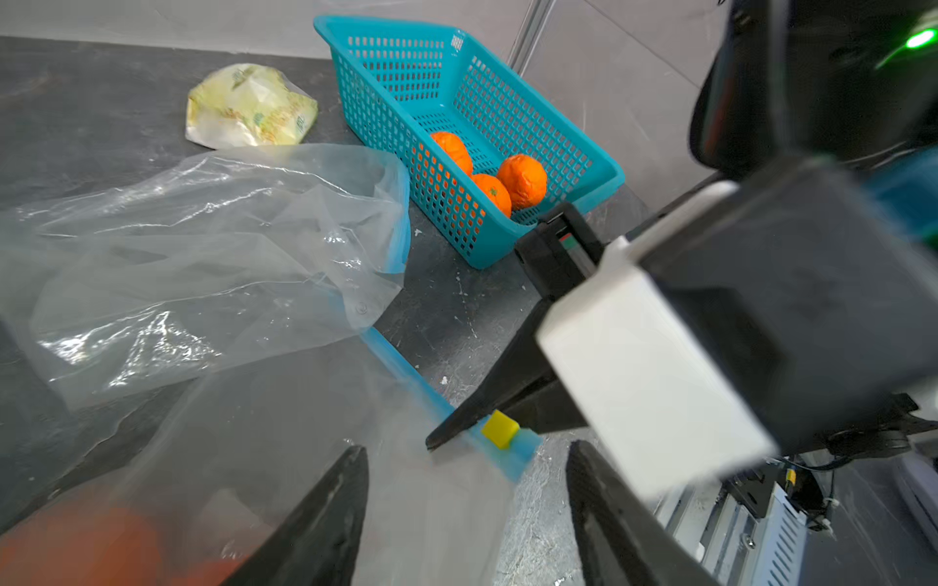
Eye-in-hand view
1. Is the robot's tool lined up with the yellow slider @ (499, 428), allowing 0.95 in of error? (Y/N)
Y
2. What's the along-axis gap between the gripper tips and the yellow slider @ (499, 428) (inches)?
0.7
